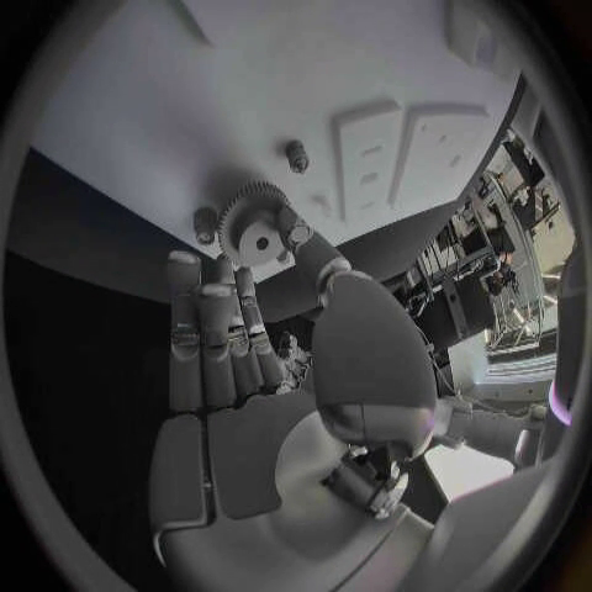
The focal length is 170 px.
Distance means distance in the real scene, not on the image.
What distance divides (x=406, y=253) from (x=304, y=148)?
1.367 ft

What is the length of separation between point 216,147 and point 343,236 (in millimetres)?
193

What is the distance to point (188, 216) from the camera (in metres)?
0.125

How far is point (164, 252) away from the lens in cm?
15.6

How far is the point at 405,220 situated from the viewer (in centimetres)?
22.8

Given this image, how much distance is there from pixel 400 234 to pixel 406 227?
2.3 cm

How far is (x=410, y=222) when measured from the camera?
238 mm

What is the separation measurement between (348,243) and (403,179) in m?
0.130

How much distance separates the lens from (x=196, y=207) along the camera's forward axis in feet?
0.397

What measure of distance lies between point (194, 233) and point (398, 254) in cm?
44.4

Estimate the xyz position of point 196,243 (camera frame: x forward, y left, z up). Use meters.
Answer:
(0.160, 0.103, 0.045)

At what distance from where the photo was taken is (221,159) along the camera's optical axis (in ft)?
0.308

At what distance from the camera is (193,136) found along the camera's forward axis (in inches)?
2.87

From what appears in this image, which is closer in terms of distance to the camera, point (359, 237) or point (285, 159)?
point (285, 159)

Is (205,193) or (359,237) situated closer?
(205,193)

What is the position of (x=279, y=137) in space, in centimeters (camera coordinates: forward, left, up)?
(9.2, 0.8, 8.5)

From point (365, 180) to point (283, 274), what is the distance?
7.98 inches

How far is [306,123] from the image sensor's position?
8.7cm

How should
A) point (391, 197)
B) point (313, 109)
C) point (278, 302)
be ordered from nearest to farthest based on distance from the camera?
point (313, 109), point (391, 197), point (278, 302)

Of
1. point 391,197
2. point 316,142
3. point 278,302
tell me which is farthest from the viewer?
point 278,302

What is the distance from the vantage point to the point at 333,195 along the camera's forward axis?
154mm

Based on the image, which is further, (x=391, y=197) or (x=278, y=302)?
(x=278, y=302)

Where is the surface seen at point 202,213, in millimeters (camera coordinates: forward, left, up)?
(123, 75, 55)
